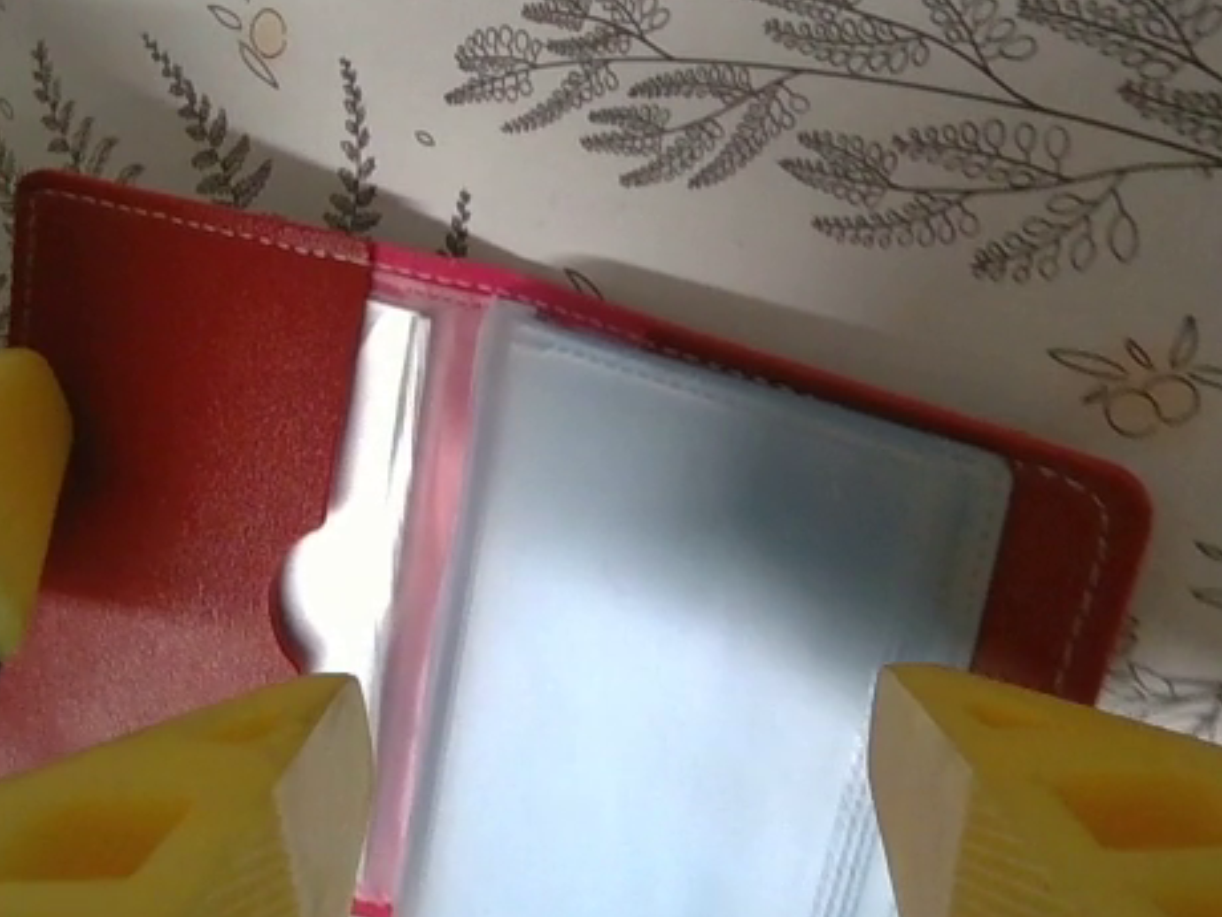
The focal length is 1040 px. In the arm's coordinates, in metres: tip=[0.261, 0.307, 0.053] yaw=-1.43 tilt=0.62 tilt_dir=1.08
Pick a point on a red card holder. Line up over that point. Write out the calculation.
Red card holder: at (195, 328)
Spot straight below the gripper: (751, 605)
Gap right in the image ≈ -0.083 m
Gap up in the image ≈ 0.030 m
Image right, in the arm's axes = (cos(yaw), sin(yaw)) = (cos(-1.43), sin(-1.43)) = (0.140, -0.990)
Image up, in the arm's axes = (-sin(yaw), cos(yaw)) = (0.990, 0.140)
Move = gap right × image right + gap up × image up = -0.083 × (0.140, -0.990) + 0.030 × (0.990, 0.140) = (0.018, 0.086) m
Goal = tip + move = (0.261, 0.307) + (0.018, 0.086) = (0.279, 0.393) m
Length of the move = √(0.018² + 0.086²) = 0.088 m
Already lined up (within 0.02 m)? 0.088 ≥ 0.02, so no
